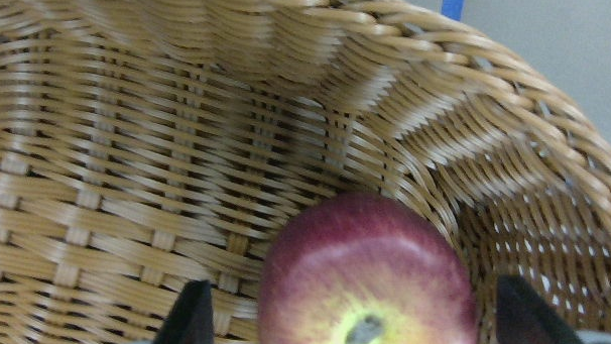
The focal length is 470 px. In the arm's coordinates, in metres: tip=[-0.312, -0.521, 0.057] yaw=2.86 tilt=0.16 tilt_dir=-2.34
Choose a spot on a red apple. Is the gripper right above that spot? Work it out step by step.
Red apple: pixel (365, 283)
Where the gripper would land: (351, 288)
Offset right in the image ≈ 0.006 m
Offset up in the image ≈ 0.002 m
Image right, in the arm's axes = (cos(yaw), sin(yaw)) = (cos(2.86), sin(2.86)) = (-0.961, 0.278)
Image up, in the arm's axes = (-sin(yaw), cos(yaw)) = (-0.278, -0.961)
Move = offset right × image right + offset up × image up = 0.006 × (-0.961, 0.278) + 0.002 × (-0.278, -0.961) = (-0.006, 0.000) m
New position = tip + move = (-0.312, -0.521) + (-0.006, 0.000) = (-0.318, -0.521) m
Length of the move = √((-0.006)² + 0.000²) = 0.006 m
Lined up (within 0.02 m)? 0.006 < 0.02, so yes
